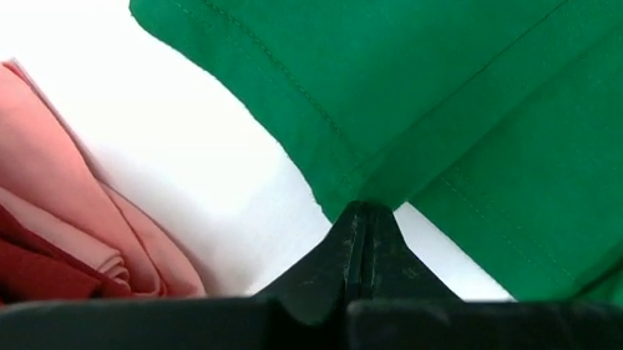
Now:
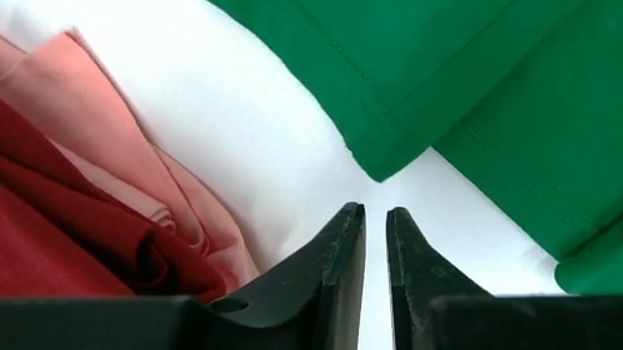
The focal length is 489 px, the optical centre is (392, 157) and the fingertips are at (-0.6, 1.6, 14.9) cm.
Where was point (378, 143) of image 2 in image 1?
[348, 197]
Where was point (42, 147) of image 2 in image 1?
out of view
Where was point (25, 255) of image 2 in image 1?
out of view
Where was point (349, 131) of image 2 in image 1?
[317, 182]
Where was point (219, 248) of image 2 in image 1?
[177, 295]
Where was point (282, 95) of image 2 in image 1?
[246, 140]
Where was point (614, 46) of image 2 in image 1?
[602, 105]
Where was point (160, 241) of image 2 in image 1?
[108, 297]
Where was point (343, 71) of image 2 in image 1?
[311, 120]
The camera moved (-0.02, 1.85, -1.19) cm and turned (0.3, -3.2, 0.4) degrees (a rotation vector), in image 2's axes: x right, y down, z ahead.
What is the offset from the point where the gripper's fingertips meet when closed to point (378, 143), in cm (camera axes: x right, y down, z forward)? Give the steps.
In image 1: (348, 197)
Lens distortion: small
Corrected for the turn = (348, 197) rotated by (-0.3, 3.2, -0.4) degrees = (376, 200)
Shift in y = 200 − 143 = 57 px
Pixels from centre = 200 − 157 = 43 px
Depth = (focal length × move down − pixels from centre × move ahead) ÷ shift = (489 × 1.85 − 43 × (-1.19)) ÷ 57 = (904.65 − (-51.17)) ÷ 57 = 955.82 ÷ 57 = 16.8 cm
Right of the camera = (x − centre x) × depth ÷ focal length = (378 − 392) × 16.8 ÷ 489 = -0.5 cm
Down from the camera = (y − centre y) × depth ÷ focal length = (143 − 157) × 16.8 ÷ 489 = -0.5 cm
Offset = (right, down, depth) − fingertips = (-0.5, -0.5, 16.8) − (-0.6, 1.6, 14.9) = (0.1, -2.1, 1.9) cm
Would the fingertips close on that exact spot? no
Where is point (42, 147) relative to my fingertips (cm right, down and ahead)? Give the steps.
In image 1: out of view, so can't triangulate
Estimated depth ≈ 18.5 cm
Right of the camera ≈ -13.4 cm
Down from the camera ≈ -0.4 cm
Offset = (right, down, depth) − fingertips = (-13.4, -0.4, 18.5) − (-0.6, 1.6, 14.9) = (-12.8, -2.0, 3.6) cm
Would the fingertips close on that exact spot? no
